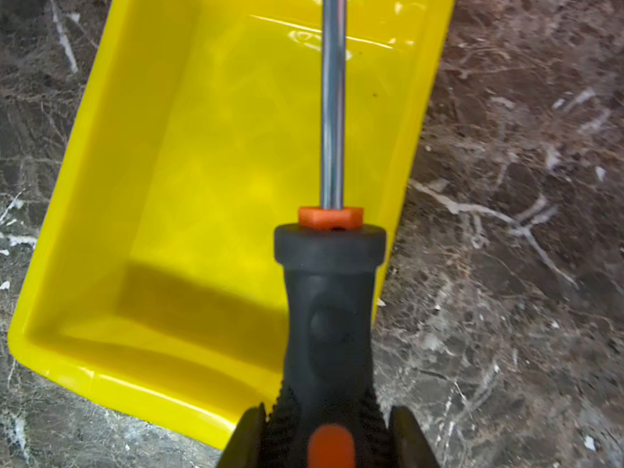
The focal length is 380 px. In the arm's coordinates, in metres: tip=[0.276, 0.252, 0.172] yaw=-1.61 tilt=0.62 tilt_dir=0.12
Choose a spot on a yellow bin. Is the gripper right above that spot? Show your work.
Yellow bin: pixel (149, 319)
Spot straight below the gripper: (318, 422)
Gap right in the picture ≈ -0.133 m
Gap up in the picture ≈ 0.001 m
Picture right, in the arm's axes = (cos(yaw), sin(yaw)) = (cos(-1.61), sin(-1.61)) = (-0.039, -0.999)
Picture up, in the arm's axes = (-sin(yaw), cos(yaw)) = (0.999, -0.039)
Move = gap right · picture right + gap up · picture up = -0.133 · (-0.039, -0.999) + 0.001 · (0.999, -0.039) = (0.006, 0.133) m
New position = tip + move = (0.276, 0.252) + (0.006, 0.133) = (0.282, 0.385) m
Length of the move = √(0.006² + 0.133²) = 0.133 m
Lined up (within 0.02 m)? 0.133 ≥ 0.02, so no
